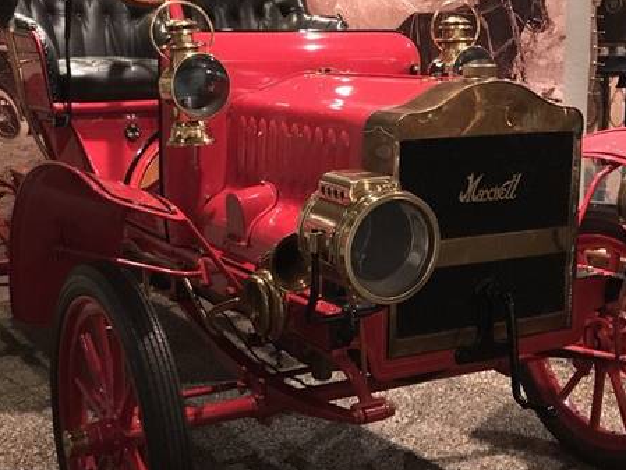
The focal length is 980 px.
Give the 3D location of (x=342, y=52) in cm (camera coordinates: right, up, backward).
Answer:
(9, 54, -294)

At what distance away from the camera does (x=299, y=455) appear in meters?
3.06

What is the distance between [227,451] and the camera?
3.09 metres

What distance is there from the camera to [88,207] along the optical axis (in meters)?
2.67

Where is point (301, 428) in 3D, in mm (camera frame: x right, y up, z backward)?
(-38, -641, -3267)

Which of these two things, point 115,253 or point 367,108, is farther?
point 115,253

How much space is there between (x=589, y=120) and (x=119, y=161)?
474cm

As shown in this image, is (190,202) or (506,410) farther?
(506,410)

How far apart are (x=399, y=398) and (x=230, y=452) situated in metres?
0.77

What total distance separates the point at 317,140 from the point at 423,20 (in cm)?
354

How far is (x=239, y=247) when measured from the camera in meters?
2.53

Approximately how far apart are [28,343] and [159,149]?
67.8 inches

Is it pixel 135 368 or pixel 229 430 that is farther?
pixel 229 430

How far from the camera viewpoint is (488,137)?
219cm

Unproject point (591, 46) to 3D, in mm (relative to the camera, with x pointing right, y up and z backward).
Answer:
(1841, 1248, -6673)

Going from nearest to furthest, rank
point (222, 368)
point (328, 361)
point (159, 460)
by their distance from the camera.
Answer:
point (159, 460) < point (328, 361) < point (222, 368)

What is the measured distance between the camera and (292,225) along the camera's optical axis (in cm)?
241

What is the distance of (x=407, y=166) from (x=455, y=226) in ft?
0.61

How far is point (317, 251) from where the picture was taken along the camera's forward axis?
1829mm

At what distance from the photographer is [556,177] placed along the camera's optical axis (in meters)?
2.32

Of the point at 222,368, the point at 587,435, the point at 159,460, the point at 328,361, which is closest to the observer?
the point at 159,460

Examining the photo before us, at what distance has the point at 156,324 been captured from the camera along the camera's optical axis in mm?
2171

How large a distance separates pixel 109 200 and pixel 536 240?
993 millimetres
